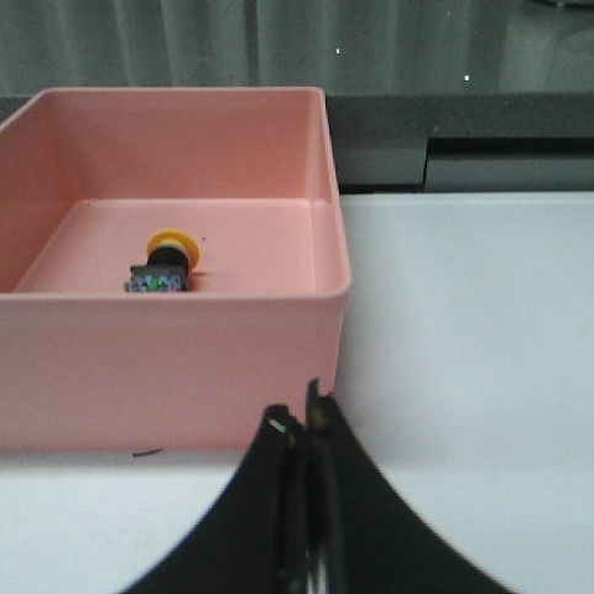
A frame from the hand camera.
The side-to-side move that centers the gripper on the rectangular pink plastic bin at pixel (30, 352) is 123 millimeters to the left.
The forward offset of the rectangular pink plastic bin from the gripper's fingertips along the gripper's axis is 151 millimeters.
